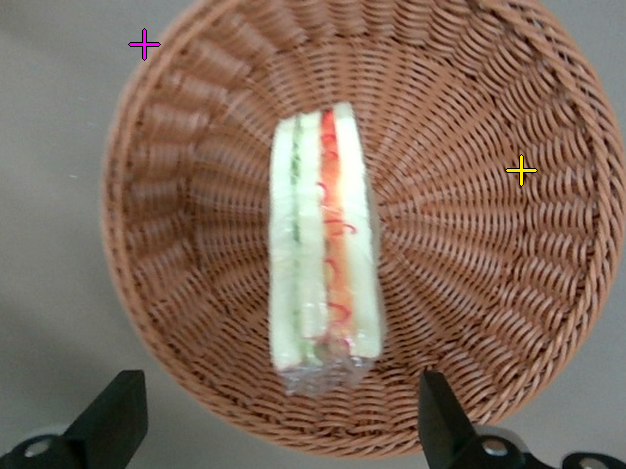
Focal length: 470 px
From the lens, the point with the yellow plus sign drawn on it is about 28.8 centimeters away.
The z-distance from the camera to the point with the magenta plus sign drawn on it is 30.1 centimeters.
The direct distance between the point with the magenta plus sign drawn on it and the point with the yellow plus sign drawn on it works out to 25.5 centimeters.
